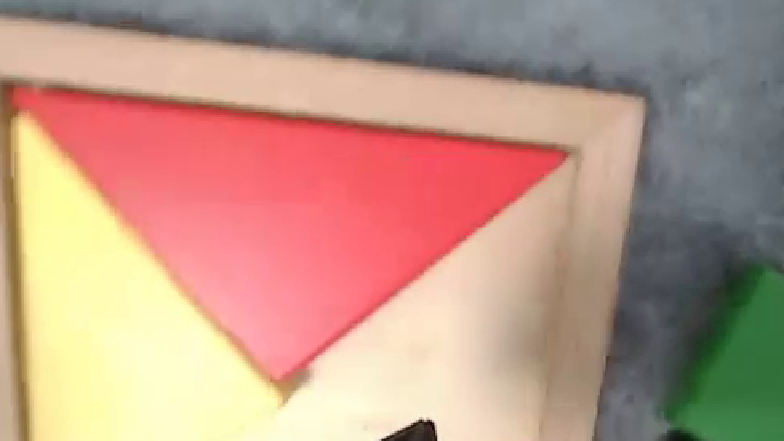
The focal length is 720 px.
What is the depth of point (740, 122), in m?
0.14
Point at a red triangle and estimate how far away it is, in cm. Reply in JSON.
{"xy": [292, 222], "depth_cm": 14.7}
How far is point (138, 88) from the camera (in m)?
0.14
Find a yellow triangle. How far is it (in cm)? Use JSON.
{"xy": [135, 385], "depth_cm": 15.7}
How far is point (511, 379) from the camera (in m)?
0.16
